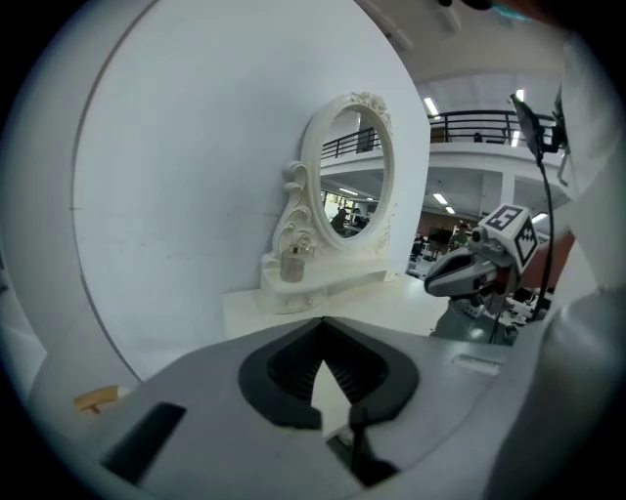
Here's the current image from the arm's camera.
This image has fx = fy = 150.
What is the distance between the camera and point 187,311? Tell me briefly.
Approximately 0.411 meters.
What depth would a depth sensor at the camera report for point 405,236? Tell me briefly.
I'd estimate 1.086 meters.
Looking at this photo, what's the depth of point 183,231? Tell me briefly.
Around 0.357 meters.
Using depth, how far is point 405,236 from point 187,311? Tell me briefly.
Around 1.408 meters.
